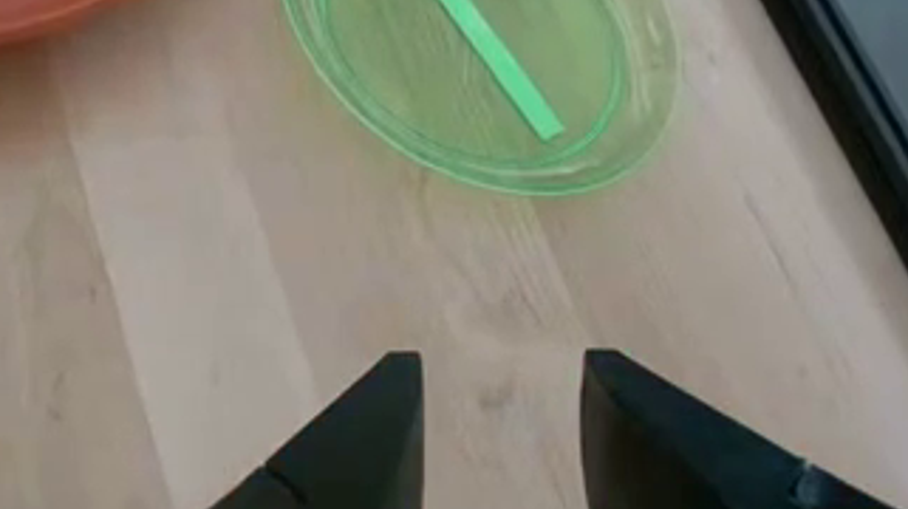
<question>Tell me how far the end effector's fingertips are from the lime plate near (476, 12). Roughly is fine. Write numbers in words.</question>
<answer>ten inches</answer>
